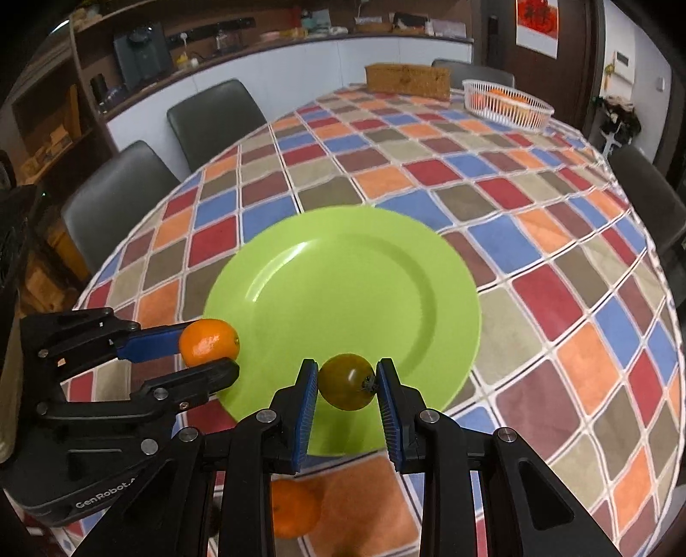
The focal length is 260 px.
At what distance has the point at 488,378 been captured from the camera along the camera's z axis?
165 mm

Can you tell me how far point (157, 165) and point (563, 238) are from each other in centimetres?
96.3

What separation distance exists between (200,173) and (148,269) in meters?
0.25

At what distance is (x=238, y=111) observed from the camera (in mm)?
793

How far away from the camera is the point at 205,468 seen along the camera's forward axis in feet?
0.20

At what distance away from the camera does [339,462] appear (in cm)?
14.5

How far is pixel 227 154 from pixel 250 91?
0.79 m

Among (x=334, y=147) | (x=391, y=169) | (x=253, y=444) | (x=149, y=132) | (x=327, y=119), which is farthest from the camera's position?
(x=149, y=132)

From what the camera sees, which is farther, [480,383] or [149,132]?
[149,132]

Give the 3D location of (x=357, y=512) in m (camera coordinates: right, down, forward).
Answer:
(0.006, 0.136, 0.125)

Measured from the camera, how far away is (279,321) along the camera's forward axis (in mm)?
206

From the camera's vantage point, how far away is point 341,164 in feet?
1.15

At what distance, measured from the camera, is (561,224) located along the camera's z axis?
24.8cm

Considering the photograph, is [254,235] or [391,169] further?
[391,169]

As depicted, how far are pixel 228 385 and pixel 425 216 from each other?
0.24 metres

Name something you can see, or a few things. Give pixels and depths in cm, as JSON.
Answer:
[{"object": "empty green plate", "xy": [343, 279], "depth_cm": 22.3}, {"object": "green tomato", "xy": [347, 381], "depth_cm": 11.4}]

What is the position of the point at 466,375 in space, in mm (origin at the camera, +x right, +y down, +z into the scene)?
(75, 50, 150)

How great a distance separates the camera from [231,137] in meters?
0.81
